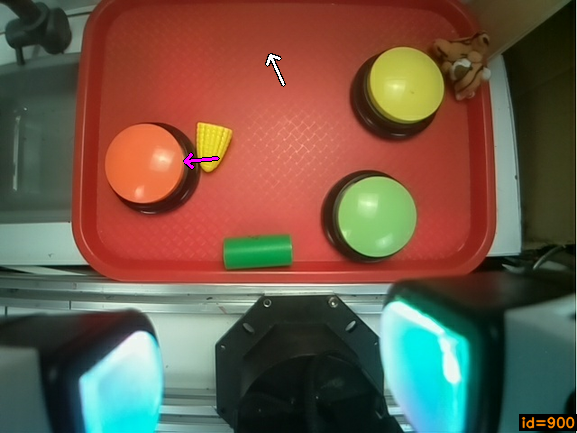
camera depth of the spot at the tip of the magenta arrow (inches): 10.5
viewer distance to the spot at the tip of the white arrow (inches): 12.0
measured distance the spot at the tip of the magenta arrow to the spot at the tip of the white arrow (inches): 5.8
